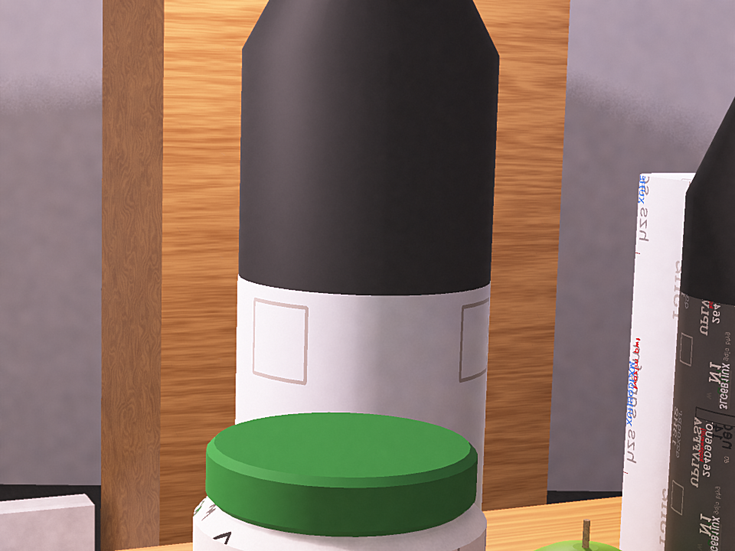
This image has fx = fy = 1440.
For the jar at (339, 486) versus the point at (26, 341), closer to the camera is the jar at (339, 486).
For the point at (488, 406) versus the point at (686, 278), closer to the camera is the point at (686, 278).
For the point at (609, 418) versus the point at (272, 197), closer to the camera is the point at (272, 197).
